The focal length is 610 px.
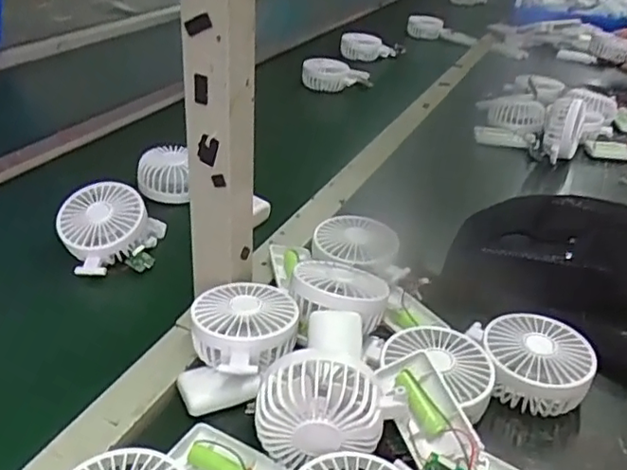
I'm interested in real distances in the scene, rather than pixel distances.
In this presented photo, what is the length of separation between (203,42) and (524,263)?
0.360 metres

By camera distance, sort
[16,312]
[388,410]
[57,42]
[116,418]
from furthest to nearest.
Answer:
[57,42] > [16,312] > [116,418] > [388,410]

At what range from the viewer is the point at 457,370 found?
0.465 metres

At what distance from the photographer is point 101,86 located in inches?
45.04

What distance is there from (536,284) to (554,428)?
0.158 m

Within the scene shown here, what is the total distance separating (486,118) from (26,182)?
0.687 metres

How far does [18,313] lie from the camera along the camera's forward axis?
0.556 meters

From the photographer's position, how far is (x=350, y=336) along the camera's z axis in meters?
0.514

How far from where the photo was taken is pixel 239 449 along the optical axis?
0.434 metres

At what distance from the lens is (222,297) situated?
0.510 meters

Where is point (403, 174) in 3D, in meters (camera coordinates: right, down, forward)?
(0.130, -0.088, 0.888)

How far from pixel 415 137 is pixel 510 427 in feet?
1.597

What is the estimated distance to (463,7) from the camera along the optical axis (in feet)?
7.307

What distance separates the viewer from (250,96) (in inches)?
18.82

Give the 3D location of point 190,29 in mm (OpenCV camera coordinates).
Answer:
(-88, -147, 437)

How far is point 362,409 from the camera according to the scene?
40.0 centimetres

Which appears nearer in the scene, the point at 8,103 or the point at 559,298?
the point at 559,298

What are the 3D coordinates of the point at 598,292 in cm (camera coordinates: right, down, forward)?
(27.6, 5.6, 59.2)

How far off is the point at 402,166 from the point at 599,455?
0.504 m

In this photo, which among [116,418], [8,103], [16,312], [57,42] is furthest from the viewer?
[57,42]

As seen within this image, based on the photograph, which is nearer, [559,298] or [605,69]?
[559,298]

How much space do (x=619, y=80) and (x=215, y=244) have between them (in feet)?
3.694

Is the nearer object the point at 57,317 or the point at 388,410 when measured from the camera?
the point at 388,410
